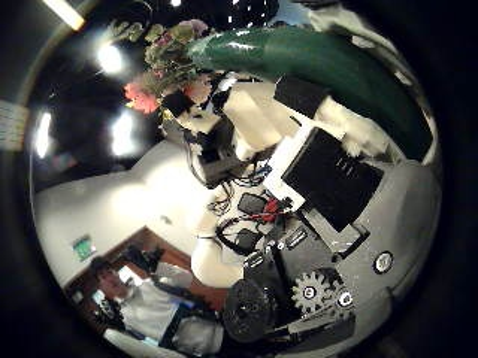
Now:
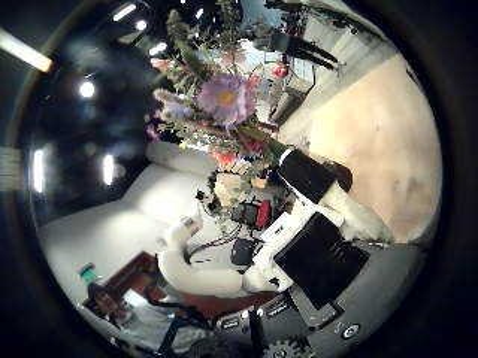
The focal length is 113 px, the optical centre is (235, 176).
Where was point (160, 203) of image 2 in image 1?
[169, 180]
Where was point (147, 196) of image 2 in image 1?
[156, 170]
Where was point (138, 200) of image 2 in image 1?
[146, 174]
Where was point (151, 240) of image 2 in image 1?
[155, 217]
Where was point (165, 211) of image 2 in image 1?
[173, 188]
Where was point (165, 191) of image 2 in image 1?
[175, 169]
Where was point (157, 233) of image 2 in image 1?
[162, 210]
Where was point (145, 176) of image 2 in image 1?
[157, 151]
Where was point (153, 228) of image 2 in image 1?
[158, 204]
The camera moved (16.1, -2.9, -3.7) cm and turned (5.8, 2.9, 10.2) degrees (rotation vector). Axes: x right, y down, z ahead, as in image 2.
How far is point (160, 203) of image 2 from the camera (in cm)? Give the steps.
Same point in image 1: (169, 180)
Lens distortion: too large to triangulate
Estimated depth: about 215.7 cm
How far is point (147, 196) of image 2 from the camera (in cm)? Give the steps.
Same point in image 1: (156, 170)
Lens distortion: too large to triangulate
Estimated depth: about 220.0 cm
